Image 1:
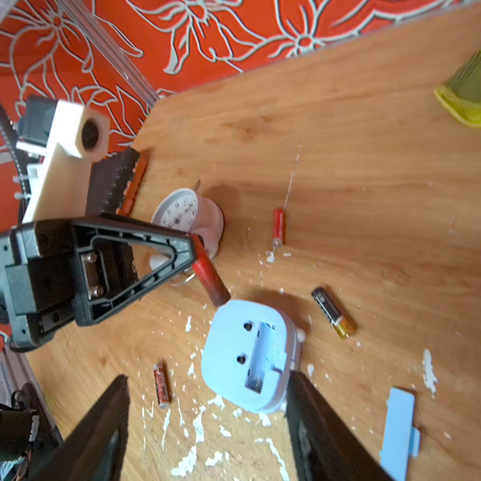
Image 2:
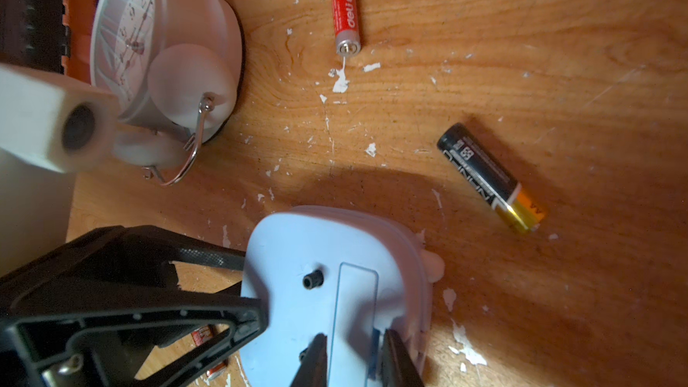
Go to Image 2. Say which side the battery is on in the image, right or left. Right
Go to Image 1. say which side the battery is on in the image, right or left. Left
